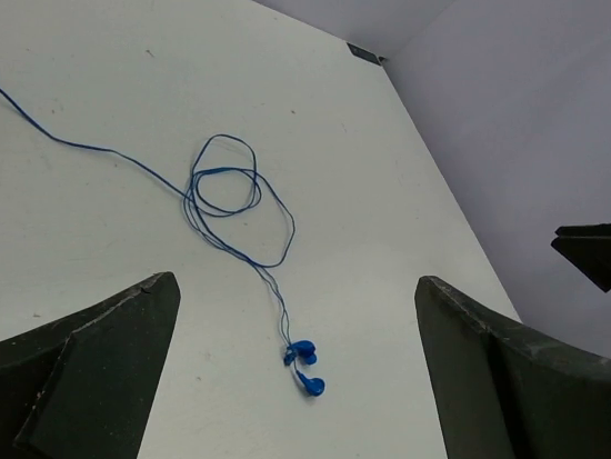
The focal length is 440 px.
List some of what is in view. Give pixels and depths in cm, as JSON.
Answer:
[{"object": "coil", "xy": [191, 195], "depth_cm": 41.9}, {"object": "buds", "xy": [314, 387], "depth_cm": 39.4}]

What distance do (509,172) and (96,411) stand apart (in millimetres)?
905

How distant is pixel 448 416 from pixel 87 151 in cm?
35.5

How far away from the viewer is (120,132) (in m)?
0.40

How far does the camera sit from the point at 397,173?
2.413 feet

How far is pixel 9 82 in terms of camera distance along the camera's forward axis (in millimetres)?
349

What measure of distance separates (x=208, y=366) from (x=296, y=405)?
0.299 feet

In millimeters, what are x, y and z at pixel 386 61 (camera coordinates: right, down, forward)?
(187, -390, 1013)

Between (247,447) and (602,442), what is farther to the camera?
(247,447)

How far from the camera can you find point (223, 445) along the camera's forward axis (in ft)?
1.06

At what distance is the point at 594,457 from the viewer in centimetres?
5.8

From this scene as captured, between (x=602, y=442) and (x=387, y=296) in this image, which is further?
(x=387, y=296)

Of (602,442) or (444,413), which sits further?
(444,413)

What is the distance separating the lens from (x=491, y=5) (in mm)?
860

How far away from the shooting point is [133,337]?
117 mm

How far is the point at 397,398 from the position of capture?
1.559 feet

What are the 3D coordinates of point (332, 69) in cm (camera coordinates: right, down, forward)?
(4.8, -27.9, 76.1)

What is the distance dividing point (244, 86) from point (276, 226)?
0.670 ft
